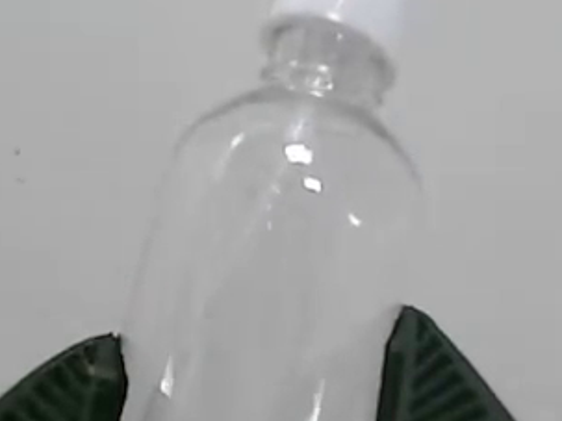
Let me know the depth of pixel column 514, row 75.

Somewhere near 14.7 inches.

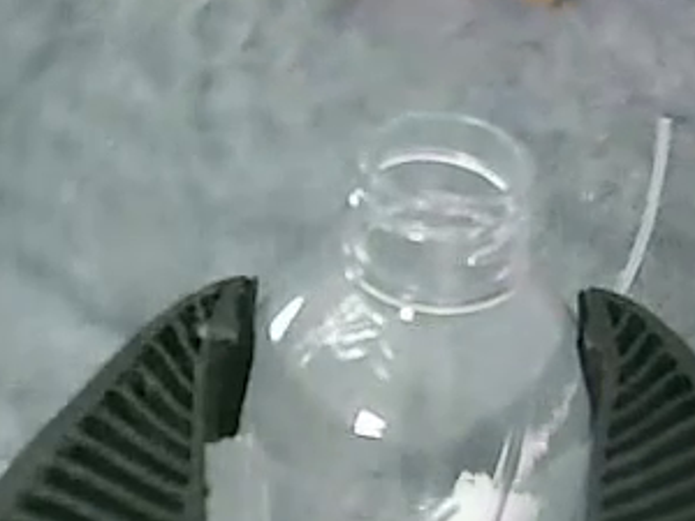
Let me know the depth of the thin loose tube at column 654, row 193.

Somewhere near 11.4 inches.

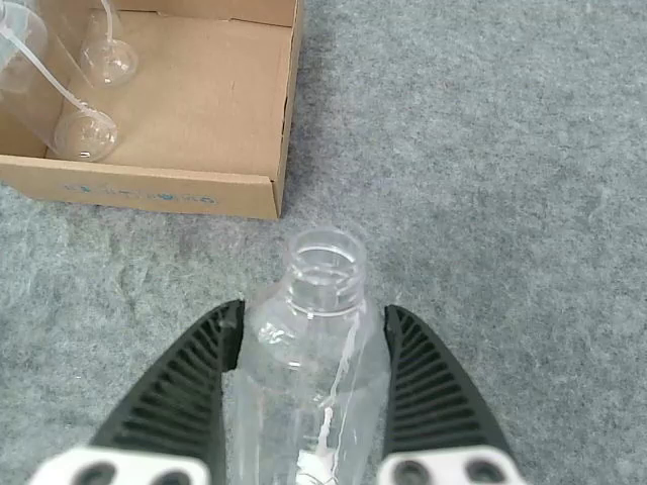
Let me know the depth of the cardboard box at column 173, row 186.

Somewhere near 9.6 inches.

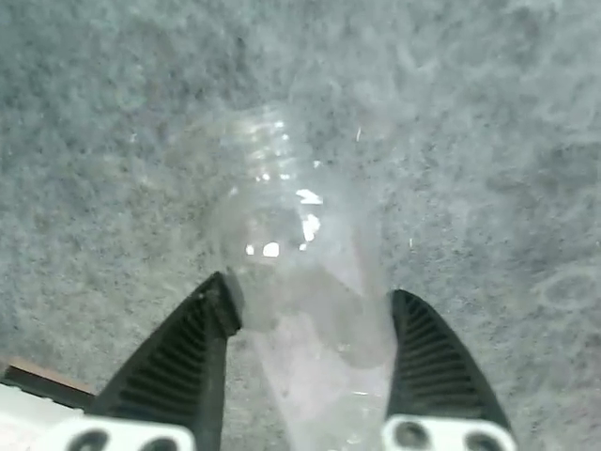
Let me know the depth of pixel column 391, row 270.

Somewhere near 6.1 inches.

